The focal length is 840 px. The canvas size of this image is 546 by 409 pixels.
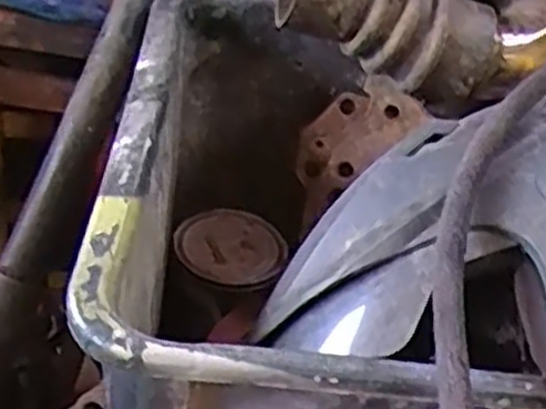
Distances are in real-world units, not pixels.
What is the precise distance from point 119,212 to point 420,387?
18.9cm

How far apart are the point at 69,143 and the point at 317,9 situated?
239 mm

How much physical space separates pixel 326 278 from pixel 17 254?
1.123 feet

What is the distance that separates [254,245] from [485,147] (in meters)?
0.373

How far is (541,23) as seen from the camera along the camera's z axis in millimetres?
639

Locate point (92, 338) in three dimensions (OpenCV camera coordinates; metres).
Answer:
(-0.087, 0.064, 0.404)

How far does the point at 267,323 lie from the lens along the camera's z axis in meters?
0.473

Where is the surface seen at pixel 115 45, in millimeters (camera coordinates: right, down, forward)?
(-121, -122, 666)

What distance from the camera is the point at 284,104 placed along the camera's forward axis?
2.499 ft

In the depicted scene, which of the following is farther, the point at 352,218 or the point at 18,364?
the point at 18,364

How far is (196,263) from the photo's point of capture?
0.746 metres

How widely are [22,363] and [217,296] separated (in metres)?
0.221

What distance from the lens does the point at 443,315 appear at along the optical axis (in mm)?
384

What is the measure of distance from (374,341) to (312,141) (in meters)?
0.261

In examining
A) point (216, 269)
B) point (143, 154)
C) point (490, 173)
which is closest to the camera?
point (490, 173)

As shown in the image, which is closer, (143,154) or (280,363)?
(280,363)

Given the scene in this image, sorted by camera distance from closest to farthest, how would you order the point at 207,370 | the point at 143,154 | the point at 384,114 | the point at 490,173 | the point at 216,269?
the point at 207,370 < the point at 490,173 < the point at 143,154 < the point at 384,114 < the point at 216,269

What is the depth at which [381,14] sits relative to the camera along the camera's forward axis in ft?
1.965

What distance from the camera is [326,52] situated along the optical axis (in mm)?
724

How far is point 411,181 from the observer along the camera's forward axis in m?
0.464

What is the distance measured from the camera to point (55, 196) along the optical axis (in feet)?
2.351

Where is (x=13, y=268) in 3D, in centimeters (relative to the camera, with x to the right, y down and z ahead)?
(-21.7, 5.4, 70.9)

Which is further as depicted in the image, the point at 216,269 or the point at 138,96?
the point at 216,269
